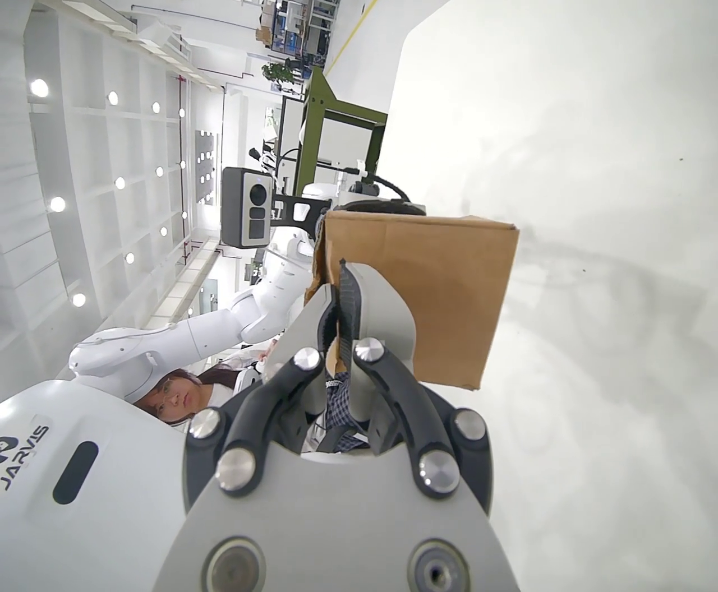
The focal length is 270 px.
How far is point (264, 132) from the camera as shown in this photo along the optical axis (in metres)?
5.741

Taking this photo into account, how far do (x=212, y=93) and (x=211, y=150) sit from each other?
118.2cm

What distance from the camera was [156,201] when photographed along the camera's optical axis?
5.445 m

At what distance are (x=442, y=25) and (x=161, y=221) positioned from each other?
22.171 ft

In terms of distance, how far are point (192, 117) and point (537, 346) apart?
24.957 feet

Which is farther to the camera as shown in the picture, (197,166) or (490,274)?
(197,166)

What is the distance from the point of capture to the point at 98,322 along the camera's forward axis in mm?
4276

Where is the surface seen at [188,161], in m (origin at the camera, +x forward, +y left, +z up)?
(5.951, 3.743, 2.775)

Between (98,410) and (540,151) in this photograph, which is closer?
(540,151)

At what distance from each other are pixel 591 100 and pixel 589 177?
0.064 meters

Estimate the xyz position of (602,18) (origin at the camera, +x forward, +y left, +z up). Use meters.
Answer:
(0.183, -0.204, 0.215)

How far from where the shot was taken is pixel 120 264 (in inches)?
184.88

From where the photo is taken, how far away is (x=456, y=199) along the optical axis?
36.5 cm

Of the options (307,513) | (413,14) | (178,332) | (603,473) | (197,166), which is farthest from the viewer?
(197,166)

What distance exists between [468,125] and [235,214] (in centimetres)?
31.9

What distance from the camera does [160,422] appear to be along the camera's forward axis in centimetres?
38.2

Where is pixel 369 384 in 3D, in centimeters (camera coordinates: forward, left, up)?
(8.3, -0.5, -3.2)

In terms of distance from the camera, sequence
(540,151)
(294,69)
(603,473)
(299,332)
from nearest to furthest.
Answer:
(299,332)
(603,473)
(540,151)
(294,69)

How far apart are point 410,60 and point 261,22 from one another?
207.89 inches

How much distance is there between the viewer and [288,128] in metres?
1.691

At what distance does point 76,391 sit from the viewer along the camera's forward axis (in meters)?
0.334

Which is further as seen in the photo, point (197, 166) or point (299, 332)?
point (197, 166)

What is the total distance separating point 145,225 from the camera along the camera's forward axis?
5194mm
